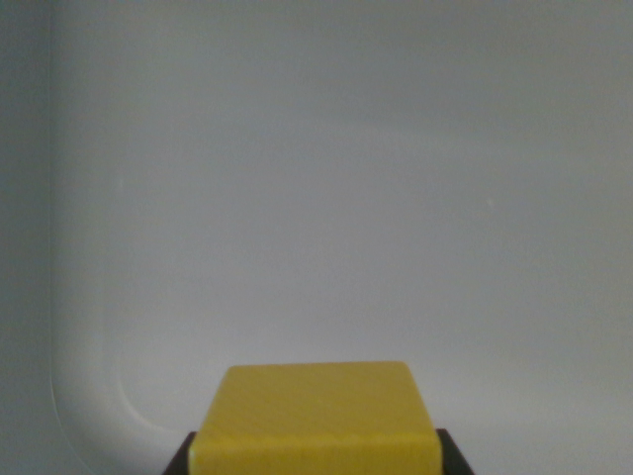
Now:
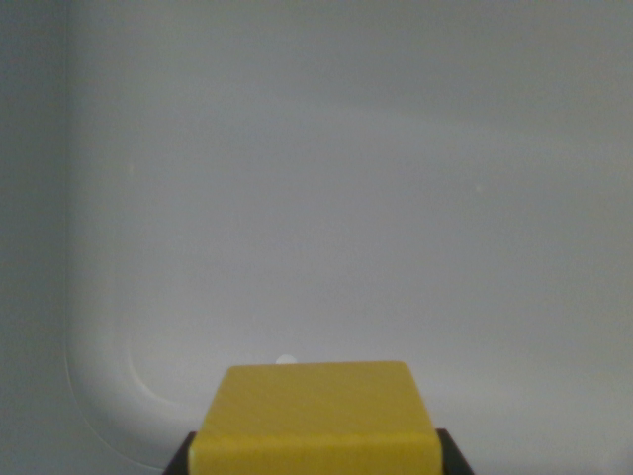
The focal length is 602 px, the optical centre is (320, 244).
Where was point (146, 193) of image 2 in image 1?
[136, 206]
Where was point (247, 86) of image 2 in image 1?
[243, 93]
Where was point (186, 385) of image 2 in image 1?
[179, 410]
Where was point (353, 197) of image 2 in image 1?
[356, 210]
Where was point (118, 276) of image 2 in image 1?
[106, 295]
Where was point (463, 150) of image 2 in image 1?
[473, 161]
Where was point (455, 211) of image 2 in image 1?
[464, 225]
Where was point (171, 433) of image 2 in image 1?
[163, 461]
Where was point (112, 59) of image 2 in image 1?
[99, 65]
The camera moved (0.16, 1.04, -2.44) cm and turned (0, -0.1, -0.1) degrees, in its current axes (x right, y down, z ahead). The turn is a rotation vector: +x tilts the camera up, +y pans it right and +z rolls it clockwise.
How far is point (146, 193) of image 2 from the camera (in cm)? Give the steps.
In image 1: (136, 206)
Lens distortion: small
With the camera's turn undone = (136, 206) rotated by (0, 0.1, 0.1) degrees = (137, 206)
Parallax in y = 206 − 193 = 13 px
Pixels from centre = 206 − 244 = -38 px
Depth = (focal length × move down − pixels from centre × move ahead) / parallax = (602 × 1.04 − (-38) × (-2.44)) / 13 = (626.08 − 92.72) / 13 = 533.36 / 13 = 41.0 cm
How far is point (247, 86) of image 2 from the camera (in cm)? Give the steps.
In image 1: (243, 93)
Lens distortion: small
With the camera's turn undone = (243, 93) rotated by (0, 0.1, 0.1) degrees = (244, 93)
Parallax in y = 93 − 86 = 7 px, too small to triangulate
Depth by eye ≈ 40.9 cm
